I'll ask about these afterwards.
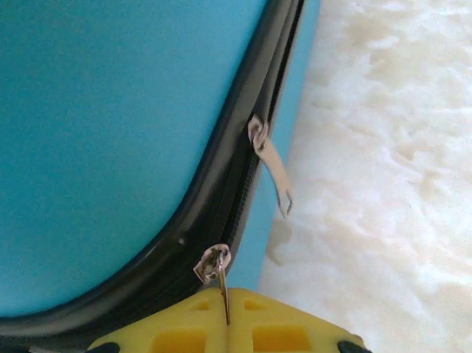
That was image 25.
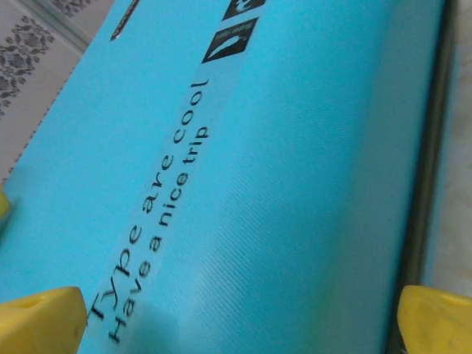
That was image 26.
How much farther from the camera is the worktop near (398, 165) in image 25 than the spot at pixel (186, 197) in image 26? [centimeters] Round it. 11 cm
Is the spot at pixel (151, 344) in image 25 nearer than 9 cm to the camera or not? yes
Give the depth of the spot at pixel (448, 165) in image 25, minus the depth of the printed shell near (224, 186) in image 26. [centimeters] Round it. 11 cm
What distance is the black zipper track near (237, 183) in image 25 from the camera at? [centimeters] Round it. 11 cm
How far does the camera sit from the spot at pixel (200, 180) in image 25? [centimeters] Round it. 10 cm
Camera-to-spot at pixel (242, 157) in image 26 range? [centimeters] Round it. 11 cm
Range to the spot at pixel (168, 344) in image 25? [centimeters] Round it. 7 cm
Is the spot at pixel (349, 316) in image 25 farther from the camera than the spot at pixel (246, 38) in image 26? yes
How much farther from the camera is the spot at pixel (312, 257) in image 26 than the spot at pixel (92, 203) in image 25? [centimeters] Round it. 2 cm
